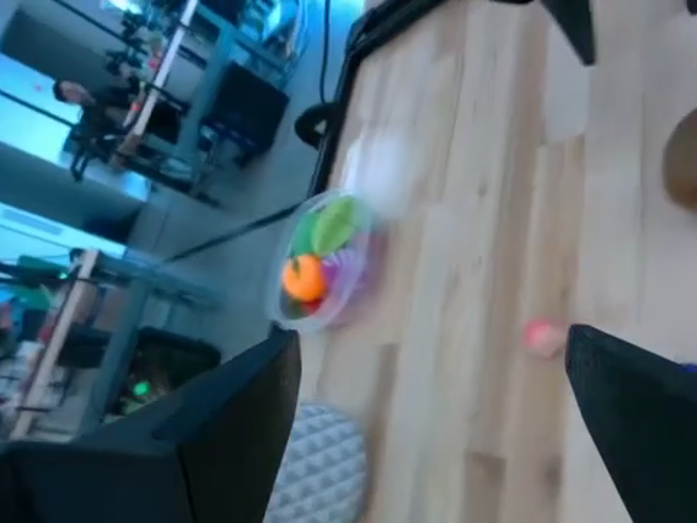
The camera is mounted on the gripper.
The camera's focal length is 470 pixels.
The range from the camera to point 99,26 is 374 centimeters.
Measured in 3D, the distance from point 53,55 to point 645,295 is 444 centimeters.
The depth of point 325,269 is 51 centimeters.
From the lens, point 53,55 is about 369 centimeters away.
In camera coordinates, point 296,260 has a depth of 54 centimeters.
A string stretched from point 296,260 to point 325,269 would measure 5 centimeters.
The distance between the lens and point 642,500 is 7 centimeters.
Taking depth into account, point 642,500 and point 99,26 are 452 centimeters apart.
